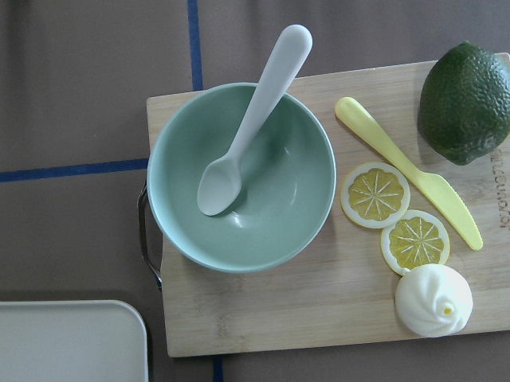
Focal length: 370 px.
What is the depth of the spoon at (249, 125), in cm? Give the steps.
Actual size: about 16.0 cm
Edge pixels: (205, 214), (300, 25)
Size in the image = sqrt((300 - 205)^2 + (214 - 25)^2) = 212 px
Depth = focal length * actual size / size in the image = 370 * 16.0 / 212 = 27.9 cm
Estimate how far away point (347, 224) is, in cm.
32.5
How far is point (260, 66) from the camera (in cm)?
35.3
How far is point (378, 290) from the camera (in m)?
0.320
